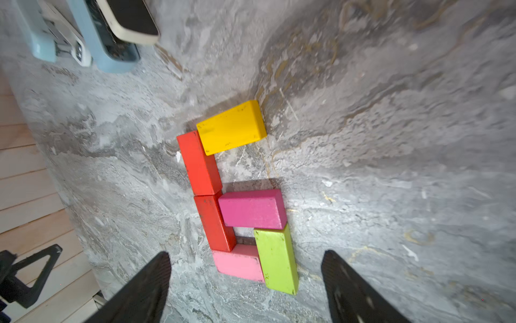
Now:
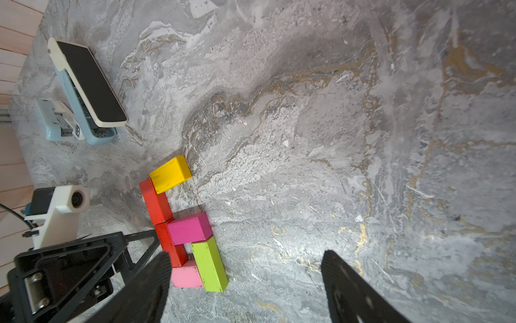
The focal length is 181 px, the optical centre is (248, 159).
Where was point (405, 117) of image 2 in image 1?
out of view
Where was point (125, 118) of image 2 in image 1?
[156, 31]
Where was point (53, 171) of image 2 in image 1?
[49, 108]
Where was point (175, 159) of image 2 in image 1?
[248, 105]
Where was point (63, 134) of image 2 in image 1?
[58, 52]
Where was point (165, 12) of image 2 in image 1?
out of view
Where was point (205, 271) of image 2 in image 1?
[273, 267]
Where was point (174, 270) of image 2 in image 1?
[220, 254]
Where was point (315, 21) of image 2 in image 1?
out of view
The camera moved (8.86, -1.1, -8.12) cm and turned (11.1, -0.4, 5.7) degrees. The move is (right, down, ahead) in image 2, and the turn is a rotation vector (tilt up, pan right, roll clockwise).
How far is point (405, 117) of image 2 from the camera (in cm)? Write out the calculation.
Match in image 1: out of view, so can't triangulate
Estimated depth ≈ 13.2 cm
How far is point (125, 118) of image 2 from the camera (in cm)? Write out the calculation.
Match in image 1: (156, 31)
Lens distortion: small, but non-square pixels can throw off triangulation
Estimated depth ≈ 26.9 cm
